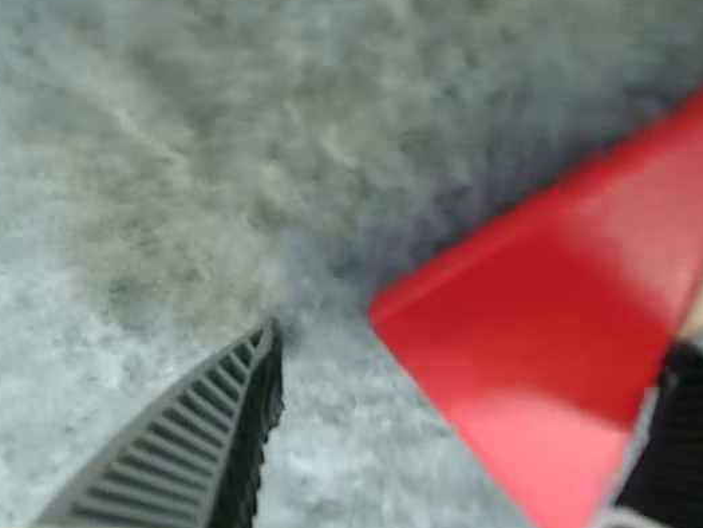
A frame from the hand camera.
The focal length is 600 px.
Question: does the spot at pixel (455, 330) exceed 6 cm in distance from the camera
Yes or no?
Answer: Yes

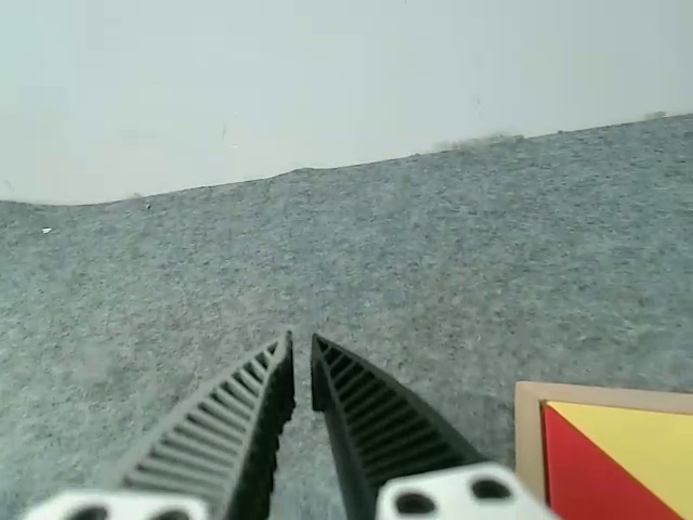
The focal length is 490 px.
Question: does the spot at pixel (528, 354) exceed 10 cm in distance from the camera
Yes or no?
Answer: Yes

